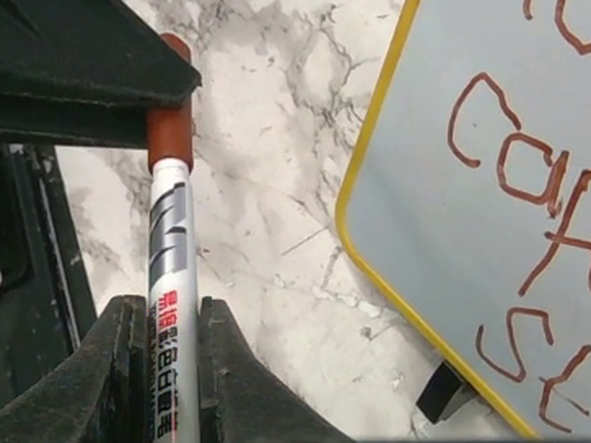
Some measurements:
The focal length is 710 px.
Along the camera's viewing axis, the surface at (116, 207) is 46.0 centimetres out.
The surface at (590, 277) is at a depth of 26.7 centimetres.
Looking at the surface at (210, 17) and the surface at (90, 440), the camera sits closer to the surface at (90, 440).
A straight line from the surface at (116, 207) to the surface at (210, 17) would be 15.6 centimetres long.
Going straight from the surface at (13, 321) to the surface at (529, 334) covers 31.5 centimetres.
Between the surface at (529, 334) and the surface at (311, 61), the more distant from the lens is the surface at (311, 61).
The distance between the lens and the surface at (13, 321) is 44.3 centimetres.
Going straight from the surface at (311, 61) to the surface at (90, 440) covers 41.0 centimetres.
